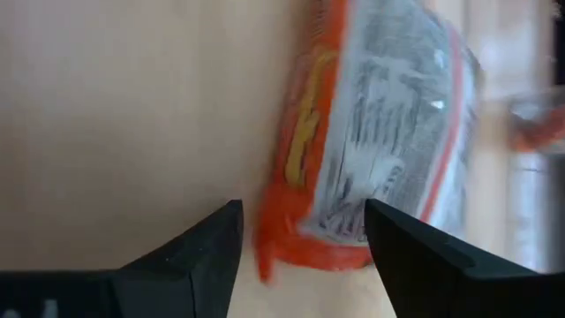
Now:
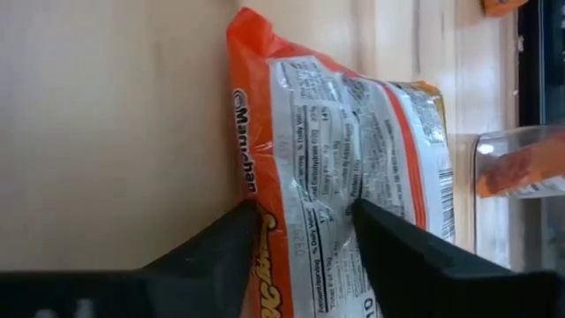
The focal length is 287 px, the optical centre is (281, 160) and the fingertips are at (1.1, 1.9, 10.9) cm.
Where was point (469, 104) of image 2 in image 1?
[506, 73]
